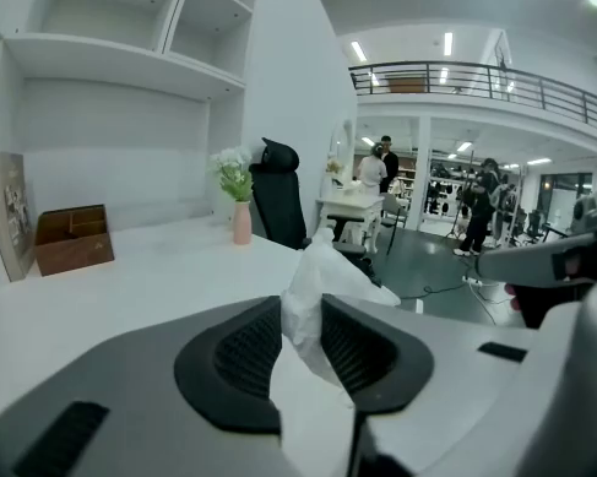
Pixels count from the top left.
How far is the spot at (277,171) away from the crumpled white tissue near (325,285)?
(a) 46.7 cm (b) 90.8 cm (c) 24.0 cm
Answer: (b)
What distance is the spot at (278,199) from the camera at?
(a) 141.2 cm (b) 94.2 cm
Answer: (b)
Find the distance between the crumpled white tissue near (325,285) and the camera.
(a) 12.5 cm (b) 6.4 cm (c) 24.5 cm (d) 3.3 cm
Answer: (a)
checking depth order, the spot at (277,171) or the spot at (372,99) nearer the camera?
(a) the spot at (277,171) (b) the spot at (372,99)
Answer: (a)
